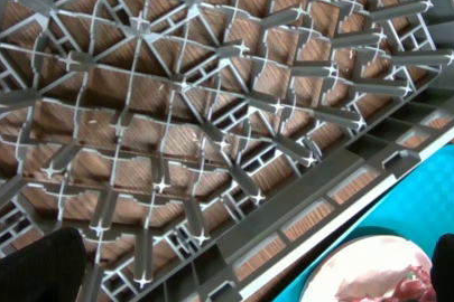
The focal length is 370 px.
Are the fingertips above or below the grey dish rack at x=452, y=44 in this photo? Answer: In the photo, the fingertips are below the grey dish rack at x=452, y=44.
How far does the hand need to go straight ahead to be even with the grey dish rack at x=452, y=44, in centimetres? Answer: 30.6 centimetres forward.
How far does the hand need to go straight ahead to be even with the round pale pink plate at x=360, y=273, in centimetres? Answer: 21.8 centimetres forward.
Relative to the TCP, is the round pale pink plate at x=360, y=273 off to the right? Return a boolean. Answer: true
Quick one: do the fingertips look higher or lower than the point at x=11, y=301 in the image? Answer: The fingertips are higher in the image.
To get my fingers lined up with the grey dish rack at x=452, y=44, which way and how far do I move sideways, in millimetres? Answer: Something like 202 millimetres to the right.
